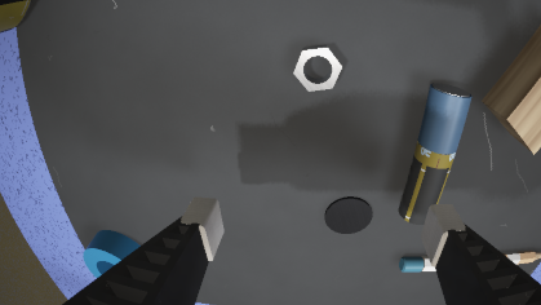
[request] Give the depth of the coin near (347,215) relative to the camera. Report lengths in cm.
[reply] 14.3 cm.
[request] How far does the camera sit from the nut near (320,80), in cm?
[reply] 10.9 cm.
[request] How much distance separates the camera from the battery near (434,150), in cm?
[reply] 10.3 cm.
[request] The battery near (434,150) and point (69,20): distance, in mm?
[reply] 183 mm.
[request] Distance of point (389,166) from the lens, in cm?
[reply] 12.9 cm.
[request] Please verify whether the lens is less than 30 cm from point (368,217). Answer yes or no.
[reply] Yes.
